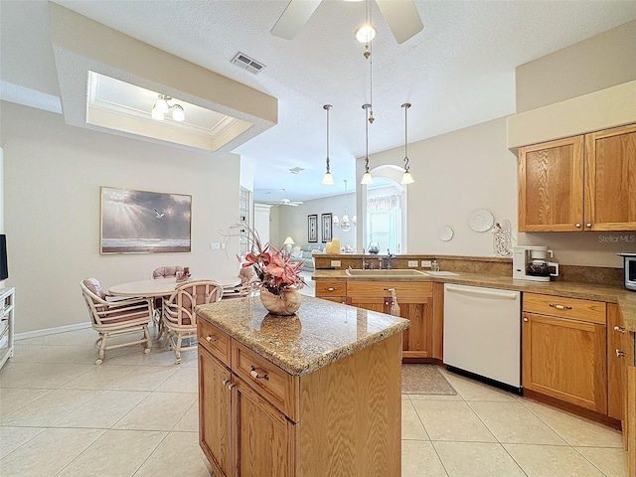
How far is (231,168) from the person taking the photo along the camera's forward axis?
5.22 metres

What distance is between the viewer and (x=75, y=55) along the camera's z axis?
198cm

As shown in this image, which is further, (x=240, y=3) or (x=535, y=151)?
(x=535, y=151)

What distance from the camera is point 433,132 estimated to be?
4.11m

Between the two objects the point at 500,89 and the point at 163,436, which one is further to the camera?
the point at 500,89

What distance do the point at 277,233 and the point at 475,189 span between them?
32.0ft

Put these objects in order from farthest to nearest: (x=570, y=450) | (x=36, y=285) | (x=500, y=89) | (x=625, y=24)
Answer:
(x=36, y=285), (x=500, y=89), (x=625, y=24), (x=570, y=450)

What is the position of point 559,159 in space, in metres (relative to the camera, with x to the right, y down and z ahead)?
(1.93, -0.63, 2.23)

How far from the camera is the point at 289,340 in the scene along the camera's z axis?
1.05m

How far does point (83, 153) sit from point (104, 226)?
3.28 feet

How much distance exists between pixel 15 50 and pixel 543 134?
444cm

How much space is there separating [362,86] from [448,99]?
1.05m

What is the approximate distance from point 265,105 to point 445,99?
2.01m

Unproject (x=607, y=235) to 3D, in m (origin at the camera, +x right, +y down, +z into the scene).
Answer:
(2.33, -0.03, 2.26)

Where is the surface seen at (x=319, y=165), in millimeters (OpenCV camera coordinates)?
(31, -1541, 5918)

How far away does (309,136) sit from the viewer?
14.1 feet

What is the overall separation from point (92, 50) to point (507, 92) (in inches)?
149

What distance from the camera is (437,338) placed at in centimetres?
273

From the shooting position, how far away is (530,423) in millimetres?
1915

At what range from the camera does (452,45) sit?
224 cm

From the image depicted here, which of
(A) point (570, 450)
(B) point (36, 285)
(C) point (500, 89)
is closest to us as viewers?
(A) point (570, 450)

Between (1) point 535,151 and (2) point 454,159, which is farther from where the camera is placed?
(2) point 454,159

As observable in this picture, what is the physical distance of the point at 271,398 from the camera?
0.97 meters
